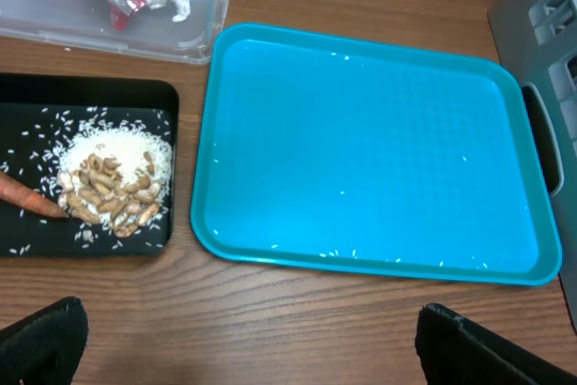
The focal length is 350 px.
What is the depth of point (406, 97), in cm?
44.8
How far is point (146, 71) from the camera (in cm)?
41.4
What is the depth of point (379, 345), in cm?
34.0
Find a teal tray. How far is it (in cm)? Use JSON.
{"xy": [370, 172], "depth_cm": 40.3}
